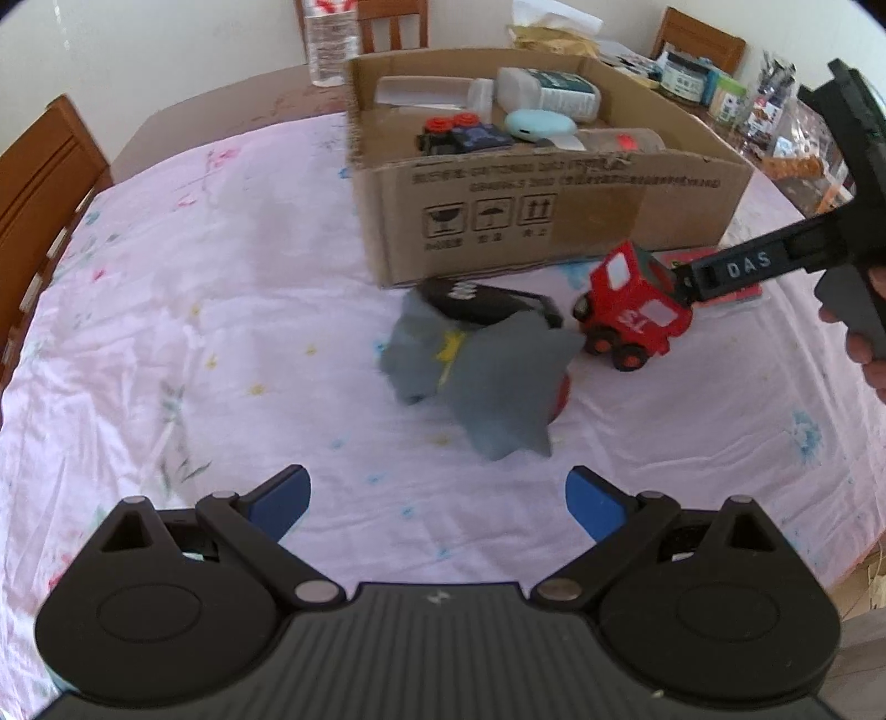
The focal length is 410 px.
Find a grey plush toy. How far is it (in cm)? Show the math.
Location: (475, 377)
Endpoints: (386, 347), (557, 398)
Span in pixels = √((557 − 386)² + (398 − 347)²) = 178 px
True span ≈ 6.6 cm
Distance from the camera = focal length × true span / span in pixels = 410 × 6.6 / 178 = 15.2 cm
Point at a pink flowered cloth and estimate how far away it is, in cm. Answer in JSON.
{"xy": [194, 276], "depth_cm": 22.4}
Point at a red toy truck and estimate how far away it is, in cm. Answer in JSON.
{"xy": [632, 309], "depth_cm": 15.8}
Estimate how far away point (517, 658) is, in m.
0.046
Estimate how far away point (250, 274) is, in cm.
22.3
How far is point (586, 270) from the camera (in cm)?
23.0
